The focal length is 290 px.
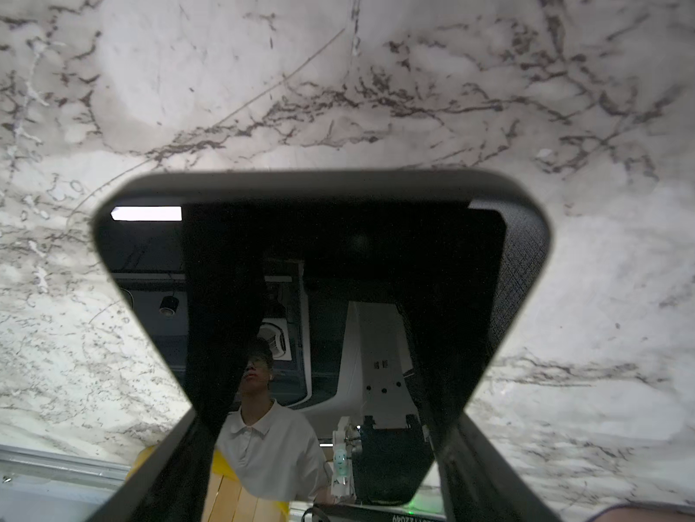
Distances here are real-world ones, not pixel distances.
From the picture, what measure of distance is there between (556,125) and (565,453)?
0.697 feet

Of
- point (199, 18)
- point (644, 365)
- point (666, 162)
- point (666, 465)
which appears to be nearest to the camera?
point (199, 18)

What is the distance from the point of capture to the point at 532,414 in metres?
0.194

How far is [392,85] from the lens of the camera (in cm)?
9.5

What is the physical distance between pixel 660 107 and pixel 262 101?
0.415 feet

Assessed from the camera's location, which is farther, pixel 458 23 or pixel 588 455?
pixel 588 455

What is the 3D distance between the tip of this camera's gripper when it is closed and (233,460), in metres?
0.036

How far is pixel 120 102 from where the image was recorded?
3.90 inches

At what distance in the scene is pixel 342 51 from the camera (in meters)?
0.090

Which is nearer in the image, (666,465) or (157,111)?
(157,111)

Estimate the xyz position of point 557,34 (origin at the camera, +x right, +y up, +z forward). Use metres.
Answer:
(0.060, 0.061, 0.088)

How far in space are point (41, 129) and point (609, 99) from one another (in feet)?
0.676

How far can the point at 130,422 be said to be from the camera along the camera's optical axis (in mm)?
237

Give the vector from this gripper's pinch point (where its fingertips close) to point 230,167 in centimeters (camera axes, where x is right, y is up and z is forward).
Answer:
(-3.7, 8.2, 1.5)

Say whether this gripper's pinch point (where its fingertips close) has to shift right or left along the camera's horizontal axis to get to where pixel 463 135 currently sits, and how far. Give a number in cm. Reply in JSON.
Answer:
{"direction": "right", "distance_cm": 5.0}

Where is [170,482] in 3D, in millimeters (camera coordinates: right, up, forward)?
(-38, -44, 60)

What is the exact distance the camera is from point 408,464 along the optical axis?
0.108 metres

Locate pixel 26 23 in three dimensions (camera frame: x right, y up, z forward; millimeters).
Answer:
(-109, 76, 86)

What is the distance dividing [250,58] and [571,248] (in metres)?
0.140

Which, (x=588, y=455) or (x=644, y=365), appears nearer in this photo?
(x=644, y=365)

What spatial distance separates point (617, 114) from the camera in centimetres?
10.0

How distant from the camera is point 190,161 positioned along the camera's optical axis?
0.110 m

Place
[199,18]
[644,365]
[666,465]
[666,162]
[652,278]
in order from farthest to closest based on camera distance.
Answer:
[666,465], [644,365], [652,278], [666,162], [199,18]

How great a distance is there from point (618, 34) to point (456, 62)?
4.4 centimetres

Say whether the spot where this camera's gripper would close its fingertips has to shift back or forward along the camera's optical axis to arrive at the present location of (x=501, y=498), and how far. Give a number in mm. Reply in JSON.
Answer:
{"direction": "back", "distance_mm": 35}

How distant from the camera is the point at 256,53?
0.090 m

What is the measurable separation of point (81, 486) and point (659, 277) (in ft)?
1.792
